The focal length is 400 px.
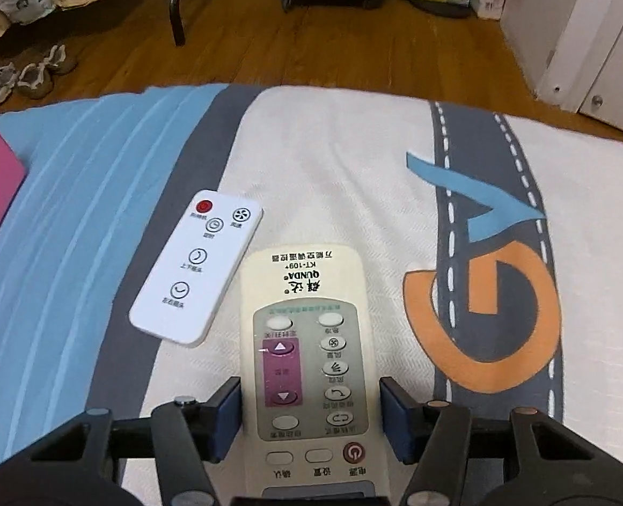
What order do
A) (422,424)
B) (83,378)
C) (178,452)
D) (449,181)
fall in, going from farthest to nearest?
(449,181) > (83,378) > (422,424) > (178,452)

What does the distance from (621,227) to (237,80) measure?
0.985 m

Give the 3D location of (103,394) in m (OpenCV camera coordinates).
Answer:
(-0.098, 0.063, 0.160)

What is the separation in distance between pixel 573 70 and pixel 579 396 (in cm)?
104.3

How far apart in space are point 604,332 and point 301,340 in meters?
0.156

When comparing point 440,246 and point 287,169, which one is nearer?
point 440,246

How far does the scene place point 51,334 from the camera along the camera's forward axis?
0.180m

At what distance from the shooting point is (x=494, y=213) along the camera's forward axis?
0.203 metres

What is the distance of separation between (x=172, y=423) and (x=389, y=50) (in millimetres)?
1176

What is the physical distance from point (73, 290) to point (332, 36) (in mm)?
1134

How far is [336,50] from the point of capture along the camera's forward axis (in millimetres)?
1042

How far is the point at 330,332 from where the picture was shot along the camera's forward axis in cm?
14.1

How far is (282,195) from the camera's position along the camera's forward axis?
0.215 metres

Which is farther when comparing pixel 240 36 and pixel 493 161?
pixel 240 36

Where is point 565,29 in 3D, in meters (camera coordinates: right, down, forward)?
(0.625, -0.581, 0.736)

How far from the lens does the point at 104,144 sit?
0.256 m

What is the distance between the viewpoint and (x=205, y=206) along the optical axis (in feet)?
0.686

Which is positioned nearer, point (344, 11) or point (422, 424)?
point (422, 424)

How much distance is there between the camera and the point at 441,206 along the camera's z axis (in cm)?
20.7

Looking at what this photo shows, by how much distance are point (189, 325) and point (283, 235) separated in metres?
0.064

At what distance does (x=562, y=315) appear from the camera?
168 mm

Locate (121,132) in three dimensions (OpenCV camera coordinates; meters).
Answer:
(-0.138, -0.091, 0.261)

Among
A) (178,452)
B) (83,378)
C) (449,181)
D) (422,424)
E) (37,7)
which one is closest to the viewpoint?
(178,452)
